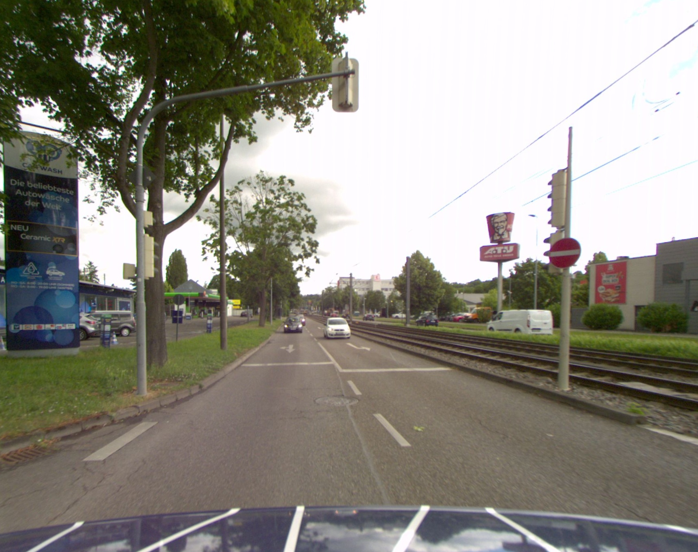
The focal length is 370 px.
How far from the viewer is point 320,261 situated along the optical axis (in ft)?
124

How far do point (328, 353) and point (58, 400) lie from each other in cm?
1004

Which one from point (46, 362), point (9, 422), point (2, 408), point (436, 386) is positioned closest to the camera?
point (9, 422)

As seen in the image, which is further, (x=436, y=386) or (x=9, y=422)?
(x=436, y=386)

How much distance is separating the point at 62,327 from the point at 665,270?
4464cm

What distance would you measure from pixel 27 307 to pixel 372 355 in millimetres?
12008

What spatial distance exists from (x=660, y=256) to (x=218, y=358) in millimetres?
40028

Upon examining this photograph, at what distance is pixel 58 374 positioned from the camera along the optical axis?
27.7 ft

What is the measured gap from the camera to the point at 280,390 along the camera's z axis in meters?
8.20

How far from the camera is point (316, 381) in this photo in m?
9.40

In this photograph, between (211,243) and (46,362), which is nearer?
(46,362)

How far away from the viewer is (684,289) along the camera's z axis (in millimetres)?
34962

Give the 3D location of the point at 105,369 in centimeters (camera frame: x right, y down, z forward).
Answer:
(-631, 236, 854)

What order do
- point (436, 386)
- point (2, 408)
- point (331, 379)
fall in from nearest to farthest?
point (2, 408) → point (436, 386) → point (331, 379)

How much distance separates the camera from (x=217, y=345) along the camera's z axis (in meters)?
17.1

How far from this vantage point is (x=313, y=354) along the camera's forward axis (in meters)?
14.9

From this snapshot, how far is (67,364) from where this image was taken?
10.2 meters

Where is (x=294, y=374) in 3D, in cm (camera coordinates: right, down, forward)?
(-165, 288, 1046)

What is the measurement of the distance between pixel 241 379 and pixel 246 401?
2592 mm

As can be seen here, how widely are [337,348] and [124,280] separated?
11586 mm

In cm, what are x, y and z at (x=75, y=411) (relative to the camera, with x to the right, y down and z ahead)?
(-453, 221, 531)

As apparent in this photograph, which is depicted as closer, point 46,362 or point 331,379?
point 331,379

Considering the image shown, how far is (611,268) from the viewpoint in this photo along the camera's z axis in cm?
4085
